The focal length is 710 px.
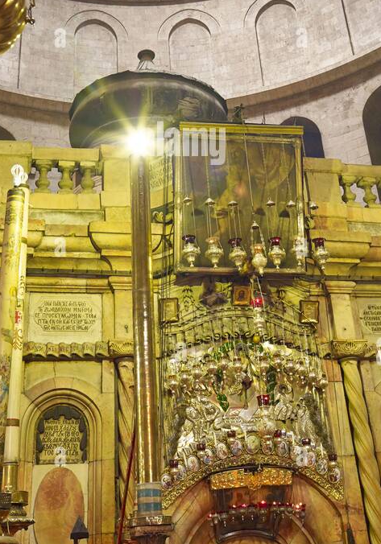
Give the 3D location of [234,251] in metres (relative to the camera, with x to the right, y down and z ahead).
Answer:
(0.48, -0.24, 7.75)

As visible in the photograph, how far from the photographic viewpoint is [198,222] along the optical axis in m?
8.22

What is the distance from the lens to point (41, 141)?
17948 mm

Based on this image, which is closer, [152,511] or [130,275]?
[152,511]

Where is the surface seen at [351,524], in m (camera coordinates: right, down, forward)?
(1.61, 2.50, 7.50)

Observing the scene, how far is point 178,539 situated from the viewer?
721cm

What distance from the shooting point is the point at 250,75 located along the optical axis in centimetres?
1912

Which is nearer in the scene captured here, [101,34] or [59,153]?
[59,153]

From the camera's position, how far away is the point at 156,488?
4873mm

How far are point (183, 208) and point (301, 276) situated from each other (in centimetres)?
157

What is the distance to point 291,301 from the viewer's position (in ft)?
27.0

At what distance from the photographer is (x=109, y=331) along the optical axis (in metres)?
7.90

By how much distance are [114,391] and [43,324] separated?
1.05 m

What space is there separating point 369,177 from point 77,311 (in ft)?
13.9

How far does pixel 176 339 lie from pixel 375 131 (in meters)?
12.4

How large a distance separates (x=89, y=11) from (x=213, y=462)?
15978 millimetres

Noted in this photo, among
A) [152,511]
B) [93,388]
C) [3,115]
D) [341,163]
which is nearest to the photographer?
[152,511]

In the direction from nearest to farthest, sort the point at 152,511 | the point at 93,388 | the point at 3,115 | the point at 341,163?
the point at 152,511 → the point at 93,388 → the point at 341,163 → the point at 3,115

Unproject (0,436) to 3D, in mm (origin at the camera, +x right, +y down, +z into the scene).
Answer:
(-1377, 1173, 5290)

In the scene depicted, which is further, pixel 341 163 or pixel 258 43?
pixel 258 43

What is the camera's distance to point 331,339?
8193 millimetres

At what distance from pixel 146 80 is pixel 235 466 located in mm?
6186

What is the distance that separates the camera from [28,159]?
8.26 m
